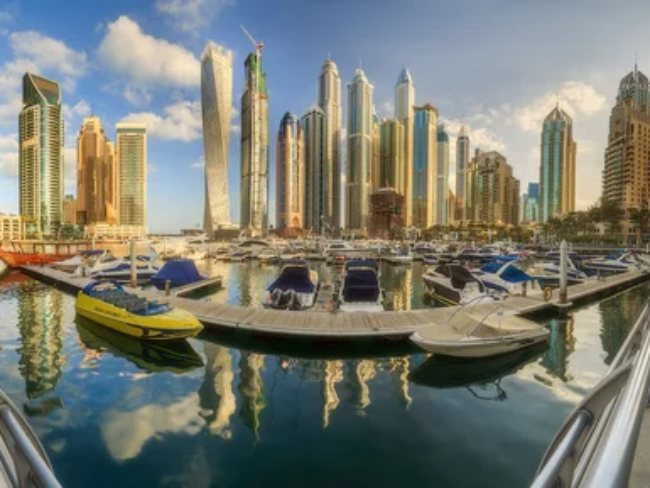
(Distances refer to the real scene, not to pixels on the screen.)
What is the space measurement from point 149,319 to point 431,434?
35.6 feet

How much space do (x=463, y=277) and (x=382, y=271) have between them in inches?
935

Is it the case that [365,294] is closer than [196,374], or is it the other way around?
[196,374]

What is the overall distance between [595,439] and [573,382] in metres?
11.2

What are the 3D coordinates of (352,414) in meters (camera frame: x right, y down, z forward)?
(0.66, 4.30, 9.67)

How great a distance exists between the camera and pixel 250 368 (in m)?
12.8

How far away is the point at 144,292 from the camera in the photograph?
74.4ft

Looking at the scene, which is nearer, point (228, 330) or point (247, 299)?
point (228, 330)

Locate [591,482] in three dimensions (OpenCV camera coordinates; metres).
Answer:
(1.03, 0.92, 1.52)

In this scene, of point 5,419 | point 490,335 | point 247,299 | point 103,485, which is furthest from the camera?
point 247,299

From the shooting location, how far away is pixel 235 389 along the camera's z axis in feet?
36.8

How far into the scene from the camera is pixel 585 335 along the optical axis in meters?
17.5

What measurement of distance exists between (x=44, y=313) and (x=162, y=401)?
1509 cm

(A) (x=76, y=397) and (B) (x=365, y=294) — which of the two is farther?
(B) (x=365, y=294)

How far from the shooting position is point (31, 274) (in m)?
36.1

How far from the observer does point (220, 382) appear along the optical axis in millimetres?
11709

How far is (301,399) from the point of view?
10.5 metres

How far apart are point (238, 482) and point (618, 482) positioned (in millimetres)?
7305

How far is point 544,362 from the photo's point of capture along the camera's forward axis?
1364 cm

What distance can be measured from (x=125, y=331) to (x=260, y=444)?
9.67 metres

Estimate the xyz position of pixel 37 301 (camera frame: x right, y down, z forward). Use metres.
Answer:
(-18.35, 3.70, 24.05)

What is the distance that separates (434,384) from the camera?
456 inches

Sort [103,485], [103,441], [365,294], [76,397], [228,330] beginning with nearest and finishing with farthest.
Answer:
[103,485] < [103,441] < [76,397] < [228,330] < [365,294]
